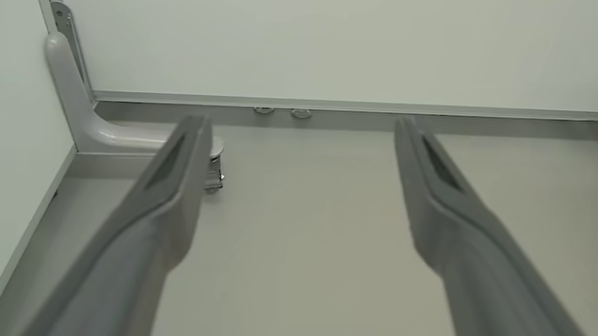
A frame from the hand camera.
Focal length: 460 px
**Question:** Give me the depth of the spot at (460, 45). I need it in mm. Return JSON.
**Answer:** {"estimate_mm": 751}

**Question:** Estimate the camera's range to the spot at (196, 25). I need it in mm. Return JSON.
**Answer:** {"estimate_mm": 727}

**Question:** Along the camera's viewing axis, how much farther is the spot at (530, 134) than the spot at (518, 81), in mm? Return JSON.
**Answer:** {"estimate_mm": 120}

